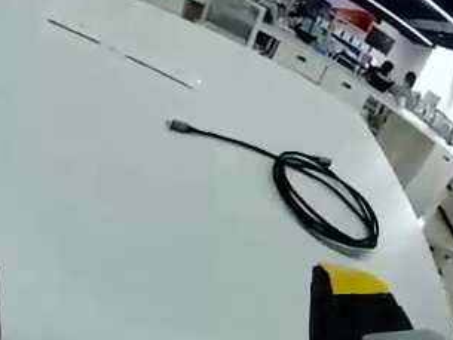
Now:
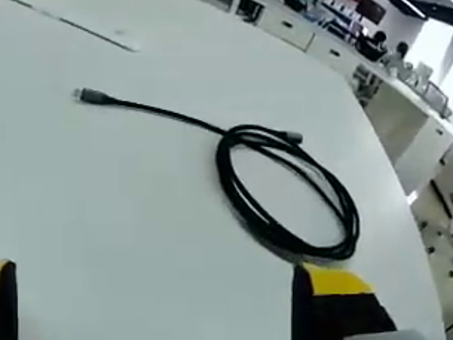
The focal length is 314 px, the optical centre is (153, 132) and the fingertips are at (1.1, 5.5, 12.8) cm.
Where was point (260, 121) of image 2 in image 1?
[298, 148]
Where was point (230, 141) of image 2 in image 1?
[284, 164]
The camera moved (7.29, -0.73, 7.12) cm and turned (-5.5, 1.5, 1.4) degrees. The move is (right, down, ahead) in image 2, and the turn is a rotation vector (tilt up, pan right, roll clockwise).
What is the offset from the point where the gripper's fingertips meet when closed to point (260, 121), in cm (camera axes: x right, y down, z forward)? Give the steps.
In image 1: (298, 148)
Lens distortion: too large to triangulate
Depth: about 35.5 cm
Right of the camera: about 12.7 cm
Down from the camera: about -1.3 cm
Offset = (right, down, depth) - fingertips = (12.7, -1.3, 35.5) - (1.1, 5.5, 12.8) = (11.6, -6.8, 22.7) cm
Would closing now pinch that exact spot? no
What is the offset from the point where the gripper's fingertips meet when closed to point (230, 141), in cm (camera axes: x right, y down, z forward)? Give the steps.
In image 1: (284, 164)
Lens distortion: too large to triangulate
Depth: about 27.4 cm
Right of the camera: about 6.9 cm
Down from the camera: about 0.9 cm
Offset = (right, down, depth) - fingertips = (6.9, 0.9, 27.4) - (1.1, 5.5, 12.8) = (5.8, -4.6, 14.6) cm
Would closing now pinch that exact spot? no
